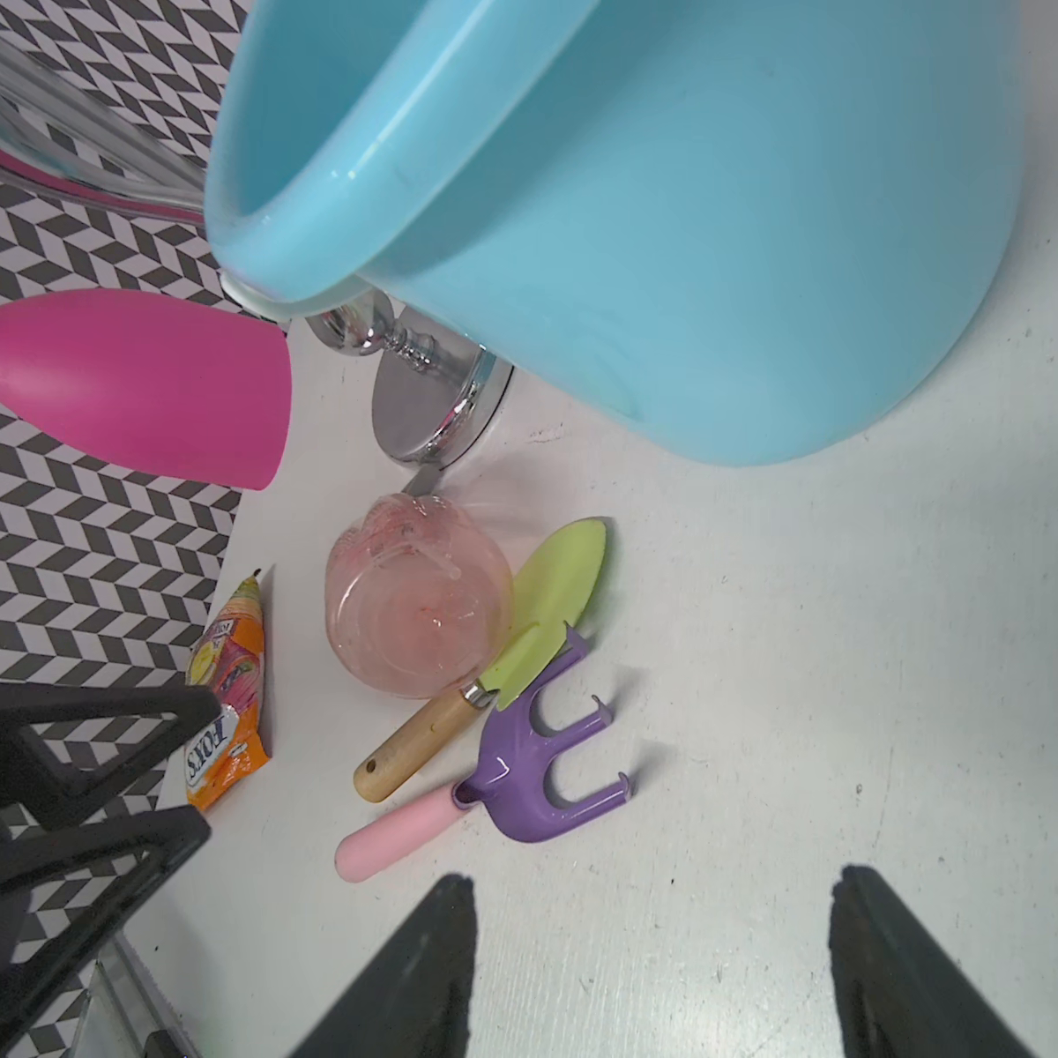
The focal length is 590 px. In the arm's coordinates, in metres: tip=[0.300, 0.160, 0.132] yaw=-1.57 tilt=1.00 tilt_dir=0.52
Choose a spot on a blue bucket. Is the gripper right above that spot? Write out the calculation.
Blue bucket: pixel (693, 200)
Going straight down, the gripper lands at: (870, 844)
Gap right in the picture ≈ 0.022 m (measured in the arm's xy plane; from this camera angle, the point appears left of the landing spot)
Gap up in the picture ≈ 0.111 m
Picture right, in the arm's axes = (cos(yaw), sin(yaw)) = (cos(-1.57), sin(-1.57)) = (0.001, -1.000)
Picture up, in the arm's axes = (-sin(yaw), cos(yaw)) = (1.000, 0.001)
Move = gap right × picture right + gap up × picture up = 0.022 × (0.001, -1.000) + 0.111 × (1.000, 0.001) = (0.111, -0.022) m
New position = tip + move = (0.300, 0.160) + (0.111, -0.022) = (0.411, 0.138) m
Length of the move = √(0.111² + (-0.022)²) = 0.113 m
Lined up (within 0.02 m)? 0.113 ≥ 0.02, so no
